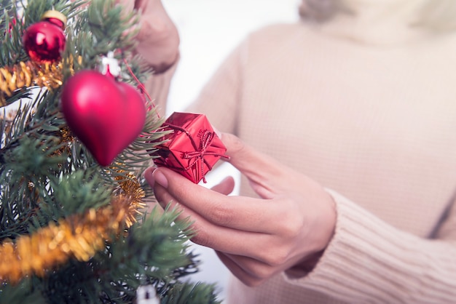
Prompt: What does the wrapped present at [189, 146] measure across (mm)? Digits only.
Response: 38

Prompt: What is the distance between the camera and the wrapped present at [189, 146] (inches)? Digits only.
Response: 11.4

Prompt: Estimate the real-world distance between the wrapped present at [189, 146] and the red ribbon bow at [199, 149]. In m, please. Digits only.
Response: 0.009

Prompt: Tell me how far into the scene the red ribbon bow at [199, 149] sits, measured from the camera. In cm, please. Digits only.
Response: 29.6

